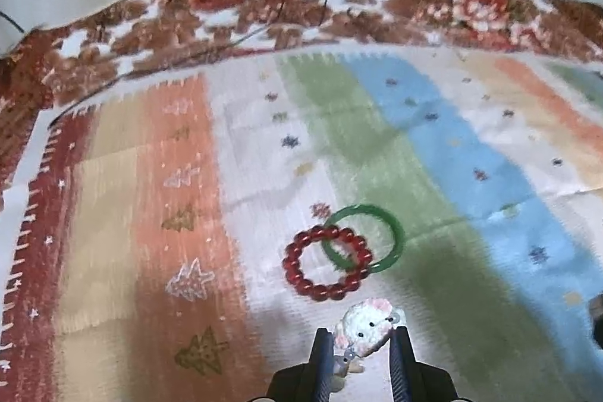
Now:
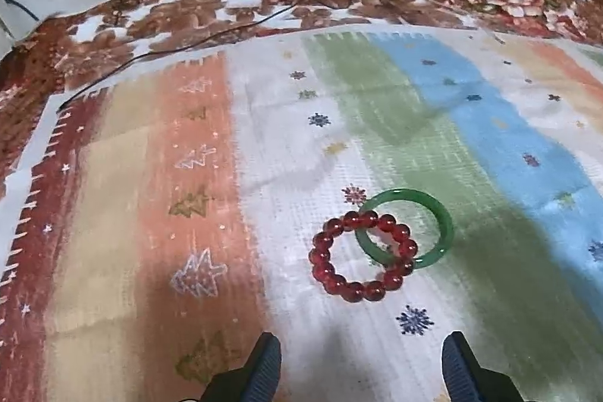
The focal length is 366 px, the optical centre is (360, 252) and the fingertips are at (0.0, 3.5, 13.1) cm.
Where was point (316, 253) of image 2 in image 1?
[288, 261]
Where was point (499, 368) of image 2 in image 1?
[438, 361]
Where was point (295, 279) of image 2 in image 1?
[271, 283]
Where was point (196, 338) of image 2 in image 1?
[190, 334]
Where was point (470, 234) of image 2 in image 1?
[420, 243]
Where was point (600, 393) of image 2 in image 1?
[538, 380]
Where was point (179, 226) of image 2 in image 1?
[171, 239]
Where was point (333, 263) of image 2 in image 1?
[302, 269]
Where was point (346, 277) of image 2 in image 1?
[313, 281]
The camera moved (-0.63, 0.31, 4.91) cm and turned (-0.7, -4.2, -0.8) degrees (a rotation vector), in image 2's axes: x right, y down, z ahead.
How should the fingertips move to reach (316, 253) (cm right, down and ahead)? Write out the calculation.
Match in image 1: (288, 261)
Lens distortion: small
Without the rotation = (288, 261) rotated by (0.7, 4.2, 0.8) degrees = (315, 256)
Parallax in y = 256 - 253 = 3 px, too small to triangulate
Depth by eye ≈ 25.8 cm
Right of the camera = (x - centre x) × depth / focal length = (316 - 360) × 25.8 / 366 = -3.1 cm
Down from the camera = (y - centre y) × depth / focal length = (253 - 252) × 25.8 / 366 = 0.1 cm
From the fingertips = (right, down, depth) - fingertips = (-3.1, 0.1, 25.8) - (0.0, 3.5, 13.1) = (-3.1, -3.4, 12.7) cm
Would the fingertips close on that exact spot? no
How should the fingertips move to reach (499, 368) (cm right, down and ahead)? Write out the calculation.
Match in image 1: (438, 361)
Lens distortion: too large to triangulate
Depth by eye ≈ 21.3 cm
Right of the camera ≈ 8.9 cm
Down from the camera ≈ 7.4 cm
From the fingertips = (right, down, depth) - fingertips = (8.9, 7.4, 21.3) - (0.0, 3.5, 13.1) = (8.9, 3.9, 8.2) cm
Would the fingertips close on that exact spot? no
